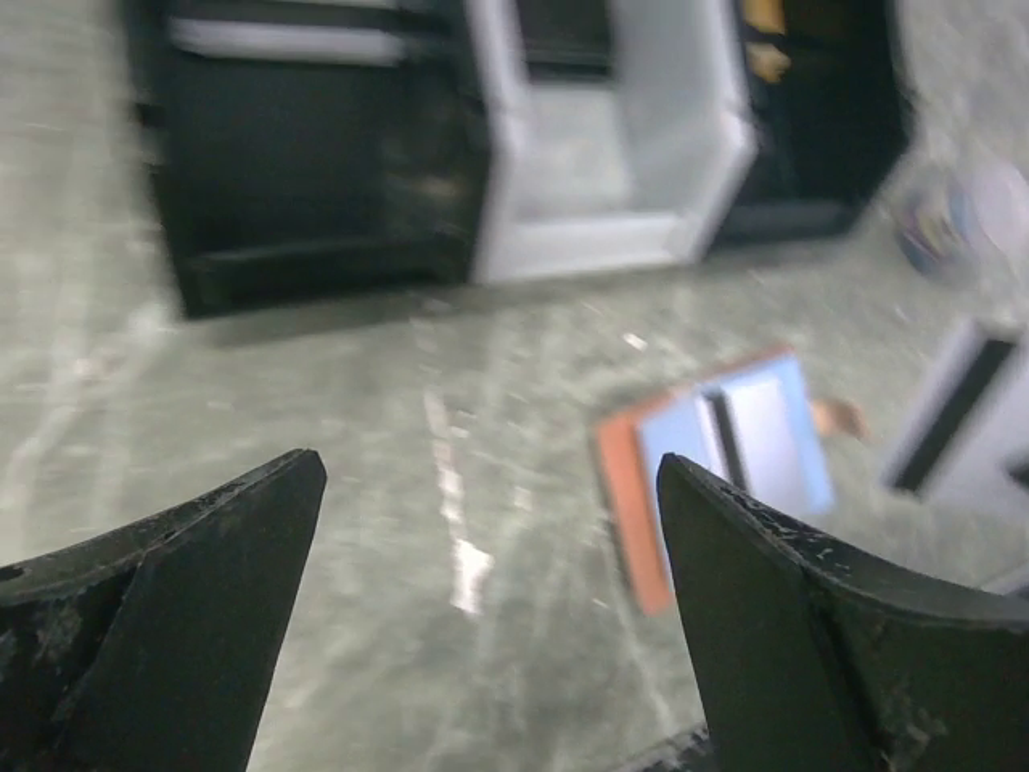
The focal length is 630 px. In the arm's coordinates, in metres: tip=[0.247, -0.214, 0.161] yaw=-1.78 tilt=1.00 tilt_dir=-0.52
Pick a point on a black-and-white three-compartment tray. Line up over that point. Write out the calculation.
Black-and-white three-compartment tray: at (716, 153)
Going straight down, the gripper lands at: (378, 449)
Error right in the image ≈ 0.135 m
Error up in the image ≈ 0.133 m
Image right, in the arm's axes = (cos(yaw), sin(yaw)) = (cos(-1.78), sin(-1.78)) = (-0.208, -0.978)
Image up, in the arm's axes = (-sin(yaw), cos(yaw)) = (0.978, -0.208)
Move = error right · image right + error up · image up = 0.135 · (-0.208, -0.978) + 0.133 · (0.978, -0.208) = (0.102, -0.160) m
Goal = tip + move = (0.247, -0.214) + (0.102, -0.160) = (0.349, -0.374) m
Length of the move = √(0.102² + (-0.160)²) = 0.190 m
Lined up already (within 0.02 m)? 0.190 ≥ 0.02, so no
